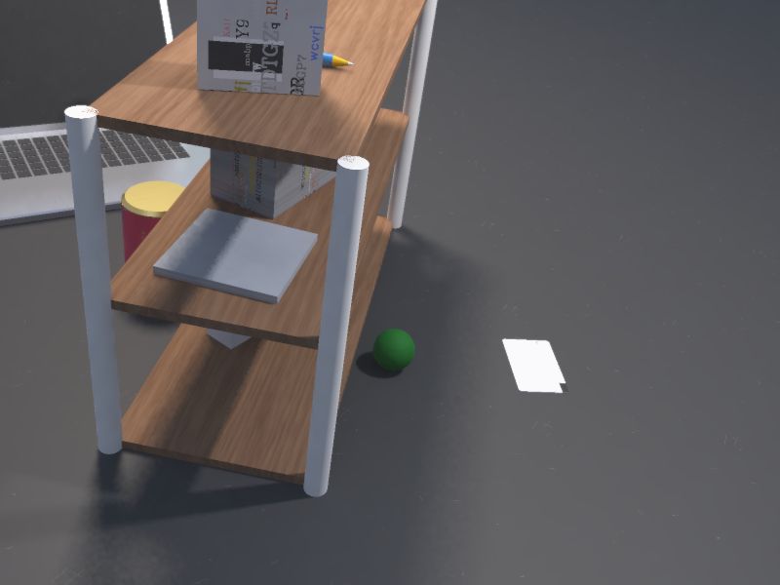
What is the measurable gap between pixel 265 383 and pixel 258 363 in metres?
0.031

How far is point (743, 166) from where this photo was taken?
141.4 cm

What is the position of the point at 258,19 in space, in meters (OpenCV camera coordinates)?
(-0.091, -0.190, 0.563)

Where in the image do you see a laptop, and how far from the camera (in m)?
(62,75), 1.151 m

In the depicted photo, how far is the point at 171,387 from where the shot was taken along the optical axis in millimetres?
758

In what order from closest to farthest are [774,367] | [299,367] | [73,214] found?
[299,367], [774,367], [73,214]

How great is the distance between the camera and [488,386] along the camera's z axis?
0.833 metres

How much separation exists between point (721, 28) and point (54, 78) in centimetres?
177.9

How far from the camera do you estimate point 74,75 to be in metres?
1.158

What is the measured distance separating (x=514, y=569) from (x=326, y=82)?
1.360 ft

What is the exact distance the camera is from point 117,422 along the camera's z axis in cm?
67.9

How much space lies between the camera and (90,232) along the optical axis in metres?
0.569

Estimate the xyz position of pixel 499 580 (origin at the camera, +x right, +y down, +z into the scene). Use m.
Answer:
(0.087, 0.228, 0.640)

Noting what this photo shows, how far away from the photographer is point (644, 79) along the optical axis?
1744 mm

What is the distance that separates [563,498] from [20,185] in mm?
753

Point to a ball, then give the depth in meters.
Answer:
(394, 349), 0.807 meters

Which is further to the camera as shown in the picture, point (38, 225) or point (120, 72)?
point (120, 72)

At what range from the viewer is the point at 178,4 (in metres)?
1.745
